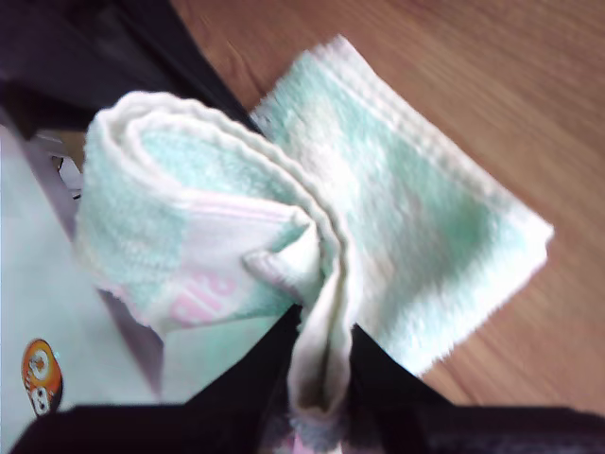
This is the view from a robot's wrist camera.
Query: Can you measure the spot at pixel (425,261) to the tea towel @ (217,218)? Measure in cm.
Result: ~7.1 cm
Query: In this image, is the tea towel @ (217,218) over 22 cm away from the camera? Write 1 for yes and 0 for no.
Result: 0
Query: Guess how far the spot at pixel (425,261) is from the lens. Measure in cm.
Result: Approximately 14.2 cm.
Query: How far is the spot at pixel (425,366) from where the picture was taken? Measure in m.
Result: Around 0.149 m.
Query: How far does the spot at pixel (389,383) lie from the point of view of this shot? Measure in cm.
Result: About 8.5 cm.
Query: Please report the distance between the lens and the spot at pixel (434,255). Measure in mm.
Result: It's about 141 mm away.
